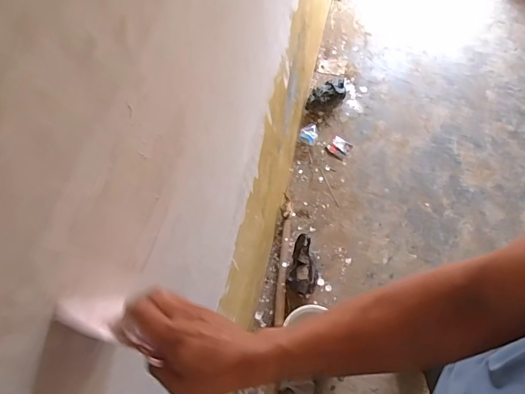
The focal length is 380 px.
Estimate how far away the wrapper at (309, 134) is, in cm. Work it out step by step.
Edges: (311, 123), (311, 146)
Actual size ~ 9.7 cm
Apparent size = 146 - 123 = 23 px
Distance from the camera = focal length * actual size / apparent size = 380 * 9.7 / 23 = 160.3 cm
